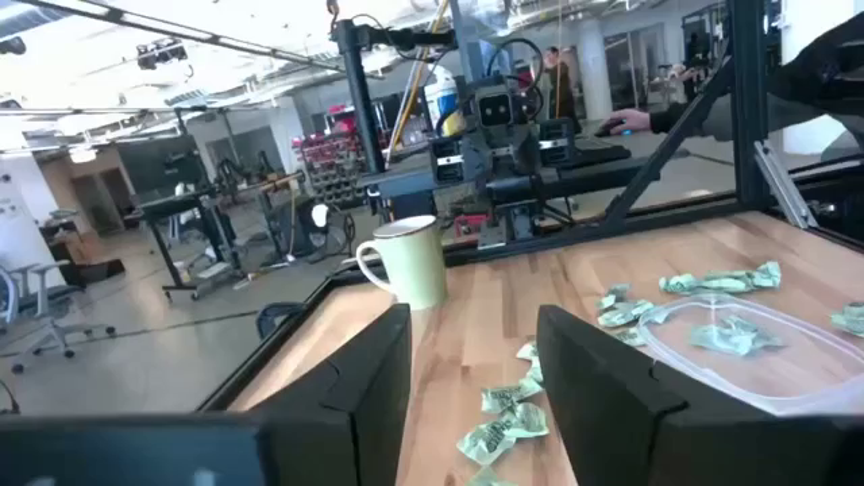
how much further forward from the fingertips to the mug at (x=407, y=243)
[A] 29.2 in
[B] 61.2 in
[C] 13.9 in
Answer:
C
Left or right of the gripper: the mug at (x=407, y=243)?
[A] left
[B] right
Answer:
A
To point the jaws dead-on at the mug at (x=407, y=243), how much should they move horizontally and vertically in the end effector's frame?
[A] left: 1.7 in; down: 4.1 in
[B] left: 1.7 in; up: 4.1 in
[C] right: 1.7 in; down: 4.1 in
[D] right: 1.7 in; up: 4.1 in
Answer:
A
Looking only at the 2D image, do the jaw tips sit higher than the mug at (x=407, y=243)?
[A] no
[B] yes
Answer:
A
